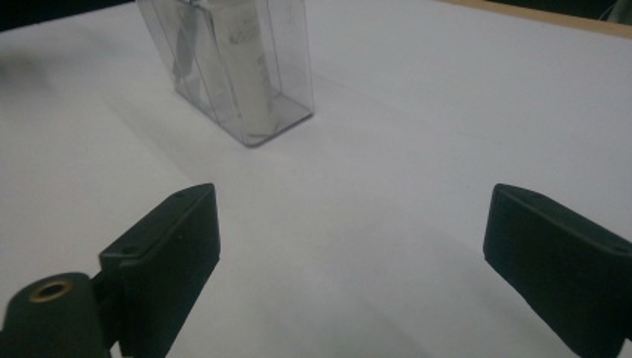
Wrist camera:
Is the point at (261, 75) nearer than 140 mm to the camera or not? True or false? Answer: false
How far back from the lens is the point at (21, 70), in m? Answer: 0.331 m
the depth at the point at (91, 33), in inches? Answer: 15.8 in
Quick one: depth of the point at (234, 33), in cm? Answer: 16.7 cm
